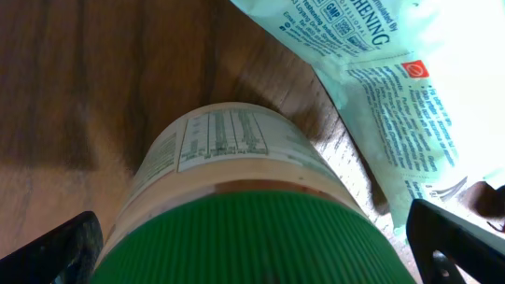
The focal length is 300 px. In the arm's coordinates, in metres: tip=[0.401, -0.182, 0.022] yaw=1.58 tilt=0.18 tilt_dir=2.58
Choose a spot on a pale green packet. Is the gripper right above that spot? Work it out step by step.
Pale green packet: pixel (409, 34)
Going straight down, the gripper lands at: (239, 184)
Offset right in the image ≈ 0.040 m
Offset up in the image ≈ 0.061 m
Image right, in the arm's axes = (cos(yaw), sin(yaw)) = (cos(1.58), sin(1.58)) = (-0.009, 1.000)
Image up, in the arm's axes = (-sin(yaw), cos(yaw)) = (-1.000, -0.009)
Move = offset right × image right + offset up × image up = 0.040 × (-0.009, 1.000) + 0.061 × (-1.000, -0.009) = (-0.061, 0.039) m
New position = tip + move = (0.401, -0.182) + (-0.061, 0.039) = (0.340, -0.143) m
Length of the move = √((-0.061)² + 0.039²) = 0.072 m
Lined up (within 0.02 m)? 0.072 ≥ 0.02, so no
